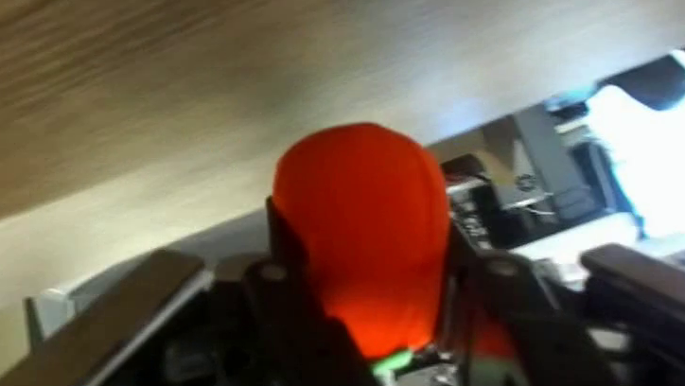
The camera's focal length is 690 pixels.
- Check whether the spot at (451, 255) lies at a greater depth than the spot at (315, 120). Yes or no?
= No.
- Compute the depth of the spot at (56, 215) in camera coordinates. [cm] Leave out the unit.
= 22
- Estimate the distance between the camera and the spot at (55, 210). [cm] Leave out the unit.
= 22
